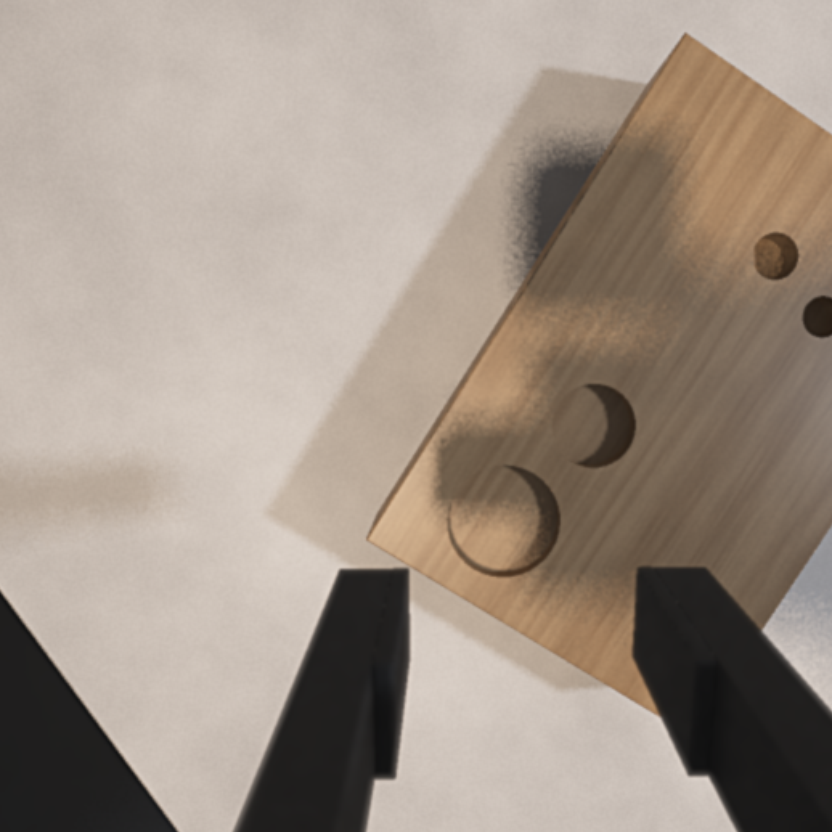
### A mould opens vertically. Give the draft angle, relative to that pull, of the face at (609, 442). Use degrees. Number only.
90

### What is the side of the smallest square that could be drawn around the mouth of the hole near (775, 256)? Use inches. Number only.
0.5

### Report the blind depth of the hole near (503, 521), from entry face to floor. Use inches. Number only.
0.2

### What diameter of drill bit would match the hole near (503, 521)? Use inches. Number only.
1.2

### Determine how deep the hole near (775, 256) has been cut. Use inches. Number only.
0.3

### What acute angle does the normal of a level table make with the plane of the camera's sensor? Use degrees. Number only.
85

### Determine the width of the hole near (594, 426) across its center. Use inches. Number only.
0.9

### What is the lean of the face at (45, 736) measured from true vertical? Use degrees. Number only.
0

